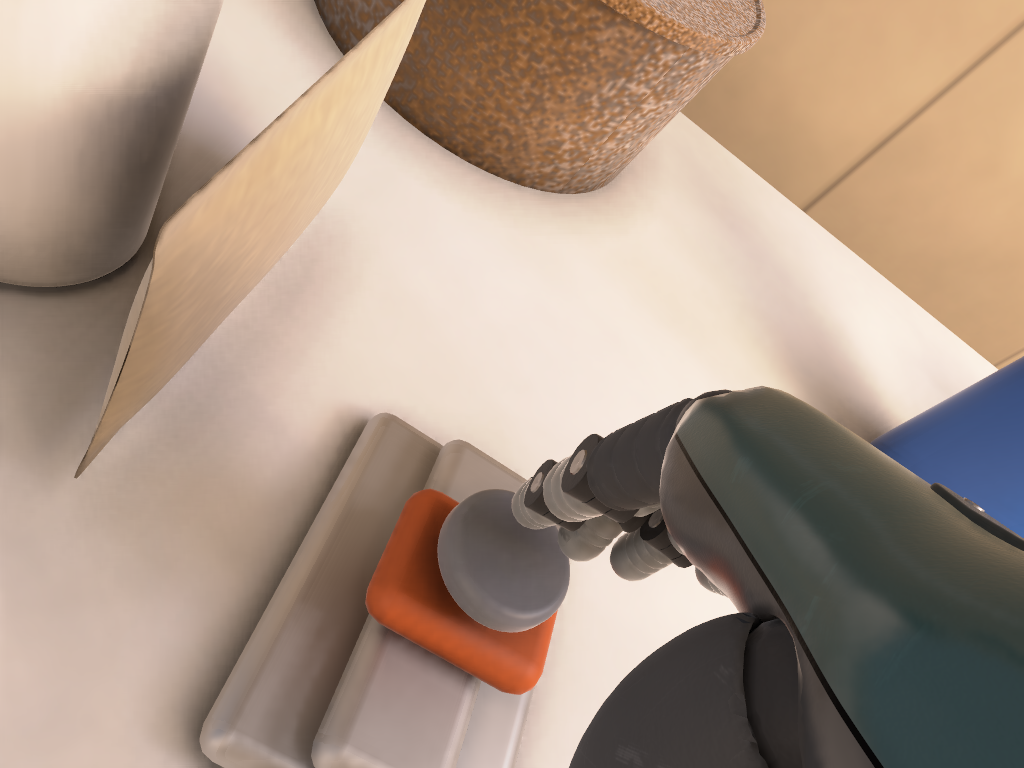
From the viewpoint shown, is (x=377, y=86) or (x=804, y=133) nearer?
(x=377, y=86)

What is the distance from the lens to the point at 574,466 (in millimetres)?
184

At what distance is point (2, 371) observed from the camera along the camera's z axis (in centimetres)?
25.5

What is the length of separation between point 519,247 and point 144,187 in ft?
0.73

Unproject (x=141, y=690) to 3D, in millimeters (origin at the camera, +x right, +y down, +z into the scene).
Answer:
(-108, 90, 229)

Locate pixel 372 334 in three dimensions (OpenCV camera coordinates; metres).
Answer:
(-0.062, -0.022, 0.349)

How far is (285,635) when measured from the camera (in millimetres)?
243

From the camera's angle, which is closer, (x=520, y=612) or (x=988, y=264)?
(x=520, y=612)

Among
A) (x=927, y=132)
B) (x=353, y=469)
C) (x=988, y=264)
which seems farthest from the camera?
(x=988, y=264)

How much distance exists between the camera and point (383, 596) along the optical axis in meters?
0.23

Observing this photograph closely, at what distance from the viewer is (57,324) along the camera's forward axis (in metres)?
0.27

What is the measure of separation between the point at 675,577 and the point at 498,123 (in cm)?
26.1

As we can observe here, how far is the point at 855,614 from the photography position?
8.2 centimetres

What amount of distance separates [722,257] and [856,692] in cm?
52.4

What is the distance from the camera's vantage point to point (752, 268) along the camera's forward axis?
0.59 meters

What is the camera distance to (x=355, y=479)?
0.29 metres

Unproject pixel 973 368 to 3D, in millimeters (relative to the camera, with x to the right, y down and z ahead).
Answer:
(429, -14, 728)

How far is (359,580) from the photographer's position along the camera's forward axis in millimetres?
266

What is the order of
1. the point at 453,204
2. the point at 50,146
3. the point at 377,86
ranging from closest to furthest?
1. the point at 50,146
2. the point at 377,86
3. the point at 453,204

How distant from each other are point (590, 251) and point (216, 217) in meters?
0.32

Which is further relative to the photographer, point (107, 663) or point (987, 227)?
point (987, 227)

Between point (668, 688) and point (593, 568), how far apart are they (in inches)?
10.10

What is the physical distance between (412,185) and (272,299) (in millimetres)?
125
